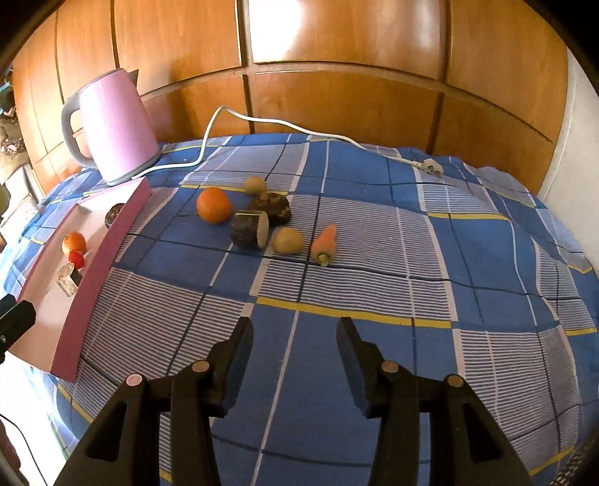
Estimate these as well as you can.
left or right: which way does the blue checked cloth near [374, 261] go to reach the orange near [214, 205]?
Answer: Left
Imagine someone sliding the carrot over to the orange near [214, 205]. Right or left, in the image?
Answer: Left
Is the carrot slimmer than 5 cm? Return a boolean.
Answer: True
